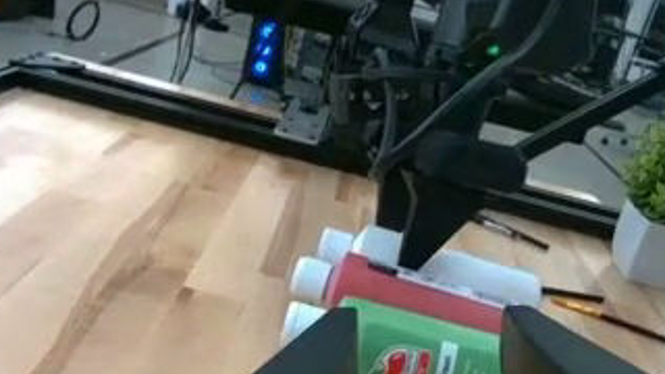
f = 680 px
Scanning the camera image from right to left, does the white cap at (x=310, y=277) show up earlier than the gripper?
no
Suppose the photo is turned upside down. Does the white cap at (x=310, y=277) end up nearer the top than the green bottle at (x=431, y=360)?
no
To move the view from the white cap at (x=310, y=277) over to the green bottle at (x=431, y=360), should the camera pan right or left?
right
